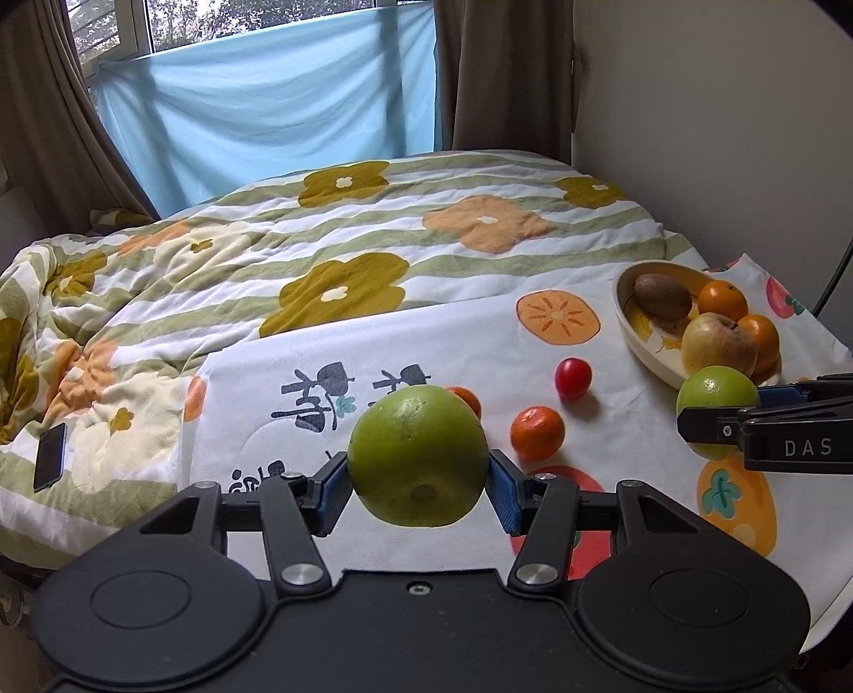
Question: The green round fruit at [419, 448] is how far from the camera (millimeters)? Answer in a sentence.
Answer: The range from the camera to the green round fruit at [419, 448] is 119 millimeters.

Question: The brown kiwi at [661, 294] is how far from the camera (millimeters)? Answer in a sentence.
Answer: The range from the camera to the brown kiwi at [661, 294] is 338 millimeters.

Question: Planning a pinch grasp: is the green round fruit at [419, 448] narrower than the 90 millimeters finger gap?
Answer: Yes

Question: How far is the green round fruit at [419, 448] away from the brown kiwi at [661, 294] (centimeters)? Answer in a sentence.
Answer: Measured in 3D, the distance from the green round fruit at [419, 448] to the brown kiwi at [661, 294] is 34.1 centimeters.

